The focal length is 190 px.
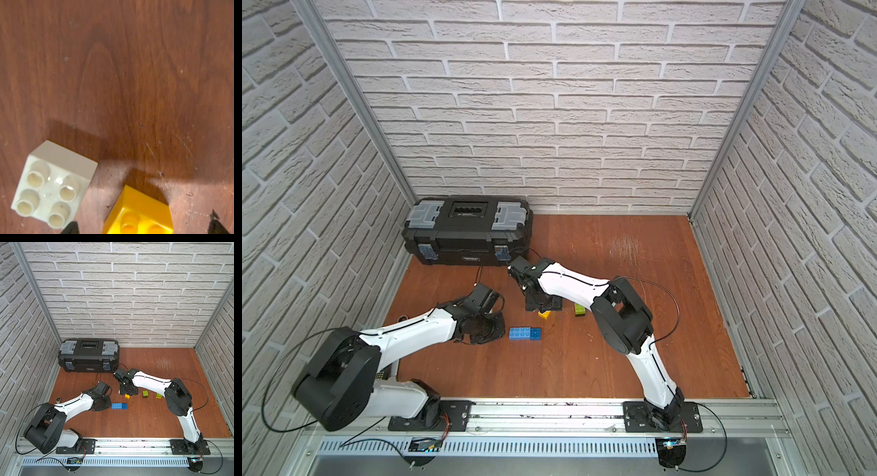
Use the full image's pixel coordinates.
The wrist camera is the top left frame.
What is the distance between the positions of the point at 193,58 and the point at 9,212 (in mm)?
138

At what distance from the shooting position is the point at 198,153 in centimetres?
10.5

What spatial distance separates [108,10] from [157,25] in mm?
24

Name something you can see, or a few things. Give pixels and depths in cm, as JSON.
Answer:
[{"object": "white brick", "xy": [54, 181], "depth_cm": 10.0}, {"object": "yellow brick", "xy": [138, 231], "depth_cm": 10.0}]

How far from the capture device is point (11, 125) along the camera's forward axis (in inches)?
4.53

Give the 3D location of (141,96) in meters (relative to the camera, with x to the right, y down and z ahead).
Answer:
(0.014, -0.010, 0.102)

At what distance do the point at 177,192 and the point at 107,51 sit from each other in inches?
3.42

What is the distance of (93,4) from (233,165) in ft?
0.368

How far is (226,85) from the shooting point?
0.312 ft

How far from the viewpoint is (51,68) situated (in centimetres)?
10.6

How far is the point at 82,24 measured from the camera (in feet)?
0.325

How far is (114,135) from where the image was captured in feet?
0.359

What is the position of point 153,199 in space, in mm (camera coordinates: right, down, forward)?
(23, 48, 112)

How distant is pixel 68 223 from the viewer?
0.104 metres

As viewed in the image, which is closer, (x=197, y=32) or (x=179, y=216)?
(x=197, y=32)

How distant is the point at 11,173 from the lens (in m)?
0.122
